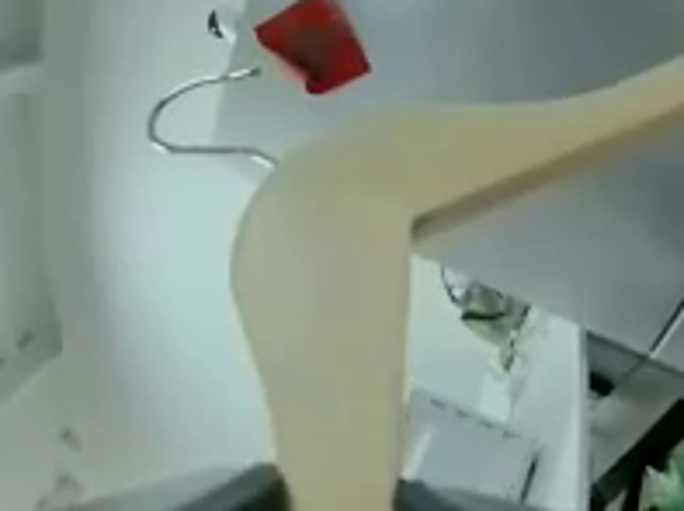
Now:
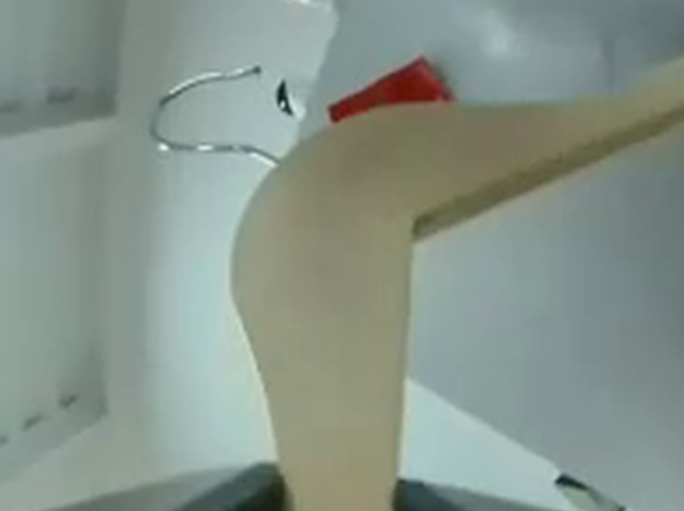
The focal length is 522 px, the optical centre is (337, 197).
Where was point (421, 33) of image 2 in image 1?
out of view
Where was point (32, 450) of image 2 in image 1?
out of view
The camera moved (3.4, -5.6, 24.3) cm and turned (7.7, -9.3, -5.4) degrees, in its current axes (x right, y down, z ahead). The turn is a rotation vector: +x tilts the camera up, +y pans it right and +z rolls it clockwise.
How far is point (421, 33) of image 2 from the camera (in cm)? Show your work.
Same point in image 1: out of view, so can't triangulate
Depth ≈ 56.1 cm
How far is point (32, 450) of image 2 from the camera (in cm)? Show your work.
Same point in image 1: out of view, so can't triangulate
Depth ≈ 247.5 cm
